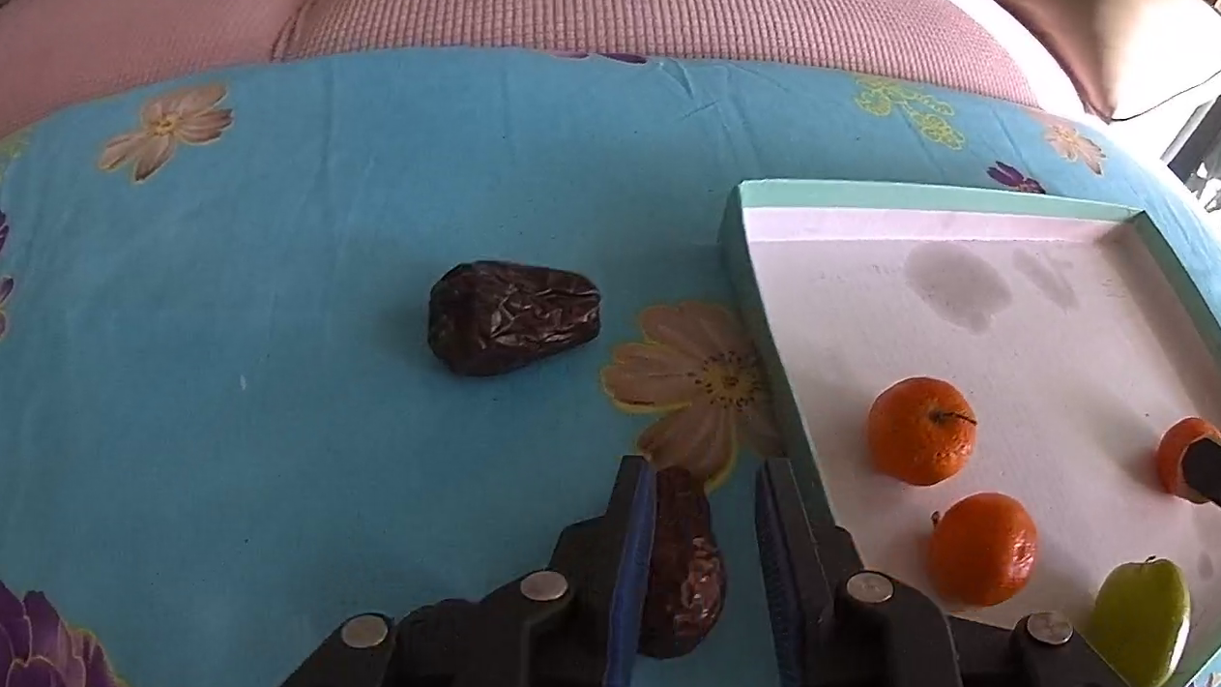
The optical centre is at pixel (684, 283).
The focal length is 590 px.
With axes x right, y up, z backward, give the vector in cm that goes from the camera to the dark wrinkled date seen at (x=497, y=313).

(-5.9, 0.1, -16.7)

